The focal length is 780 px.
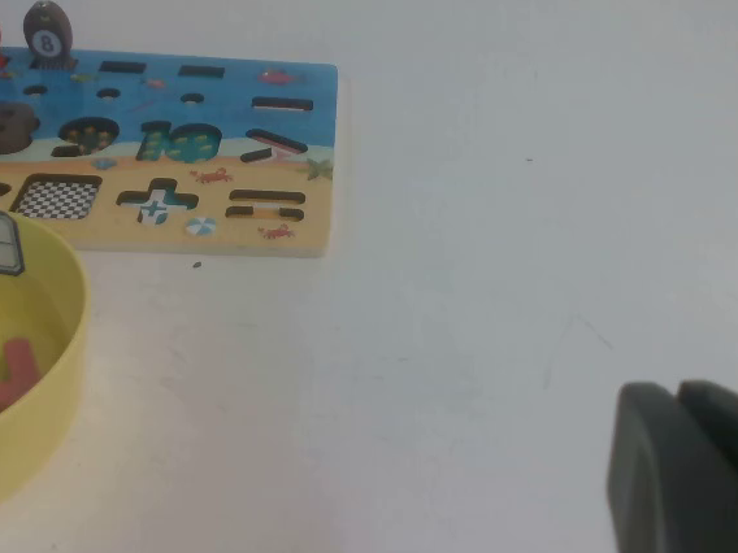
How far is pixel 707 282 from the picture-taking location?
35.4 cm

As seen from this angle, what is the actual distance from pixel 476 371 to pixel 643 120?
0.245 metres

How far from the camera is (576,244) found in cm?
37.3

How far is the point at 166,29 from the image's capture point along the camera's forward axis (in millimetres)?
549

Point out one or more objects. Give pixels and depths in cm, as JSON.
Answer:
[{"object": "board", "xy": [228, 99], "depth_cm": 46.4}]

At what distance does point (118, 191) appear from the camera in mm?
386

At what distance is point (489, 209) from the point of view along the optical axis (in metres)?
0.393

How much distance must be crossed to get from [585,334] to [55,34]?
356 millimetres

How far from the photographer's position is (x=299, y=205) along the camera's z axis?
38.3 cm

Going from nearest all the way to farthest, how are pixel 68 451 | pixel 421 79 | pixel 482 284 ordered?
pixel 68 451
pixel 482 284
pixel 421 79

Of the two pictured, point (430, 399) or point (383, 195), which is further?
point (383, 195)

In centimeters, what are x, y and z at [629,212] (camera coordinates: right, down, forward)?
(13.1, -3.2, 39.6)

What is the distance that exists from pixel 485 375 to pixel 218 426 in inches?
4.05

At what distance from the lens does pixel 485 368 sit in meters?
0.307

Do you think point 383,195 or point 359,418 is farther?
point 383,195

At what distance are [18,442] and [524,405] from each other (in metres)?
0.173

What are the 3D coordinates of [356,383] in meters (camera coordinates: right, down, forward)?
(-0.005, 0.041, 0.299)

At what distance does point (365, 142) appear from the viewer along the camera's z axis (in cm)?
44.1
